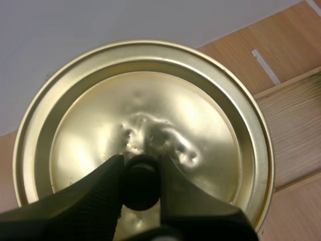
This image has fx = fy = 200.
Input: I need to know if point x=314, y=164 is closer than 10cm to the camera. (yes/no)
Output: no
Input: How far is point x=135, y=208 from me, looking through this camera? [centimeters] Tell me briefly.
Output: From the lens, point x=135, y=208 is about 11.1cm away.
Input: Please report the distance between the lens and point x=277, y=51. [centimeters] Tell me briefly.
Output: In camera coordinates, point x=277, y=51 has a depth of 39.1cm.
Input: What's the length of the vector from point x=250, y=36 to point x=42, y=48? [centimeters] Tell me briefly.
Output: The actual distance between point x=250, y=36 and point x=42, y=48 is close to 46.0cm.
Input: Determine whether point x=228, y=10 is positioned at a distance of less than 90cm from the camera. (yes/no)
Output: yes
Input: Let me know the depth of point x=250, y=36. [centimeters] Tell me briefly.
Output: From the lens, point x=250, y=36 is about 40.8cm away.
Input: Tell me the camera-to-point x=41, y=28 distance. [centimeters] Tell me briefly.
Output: Point x=41, y=28 has a depth from the camera of 46.4cm.
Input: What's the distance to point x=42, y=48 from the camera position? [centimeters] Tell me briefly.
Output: Point x=42, y=48 lies at roughly 44.1cm from the camera.
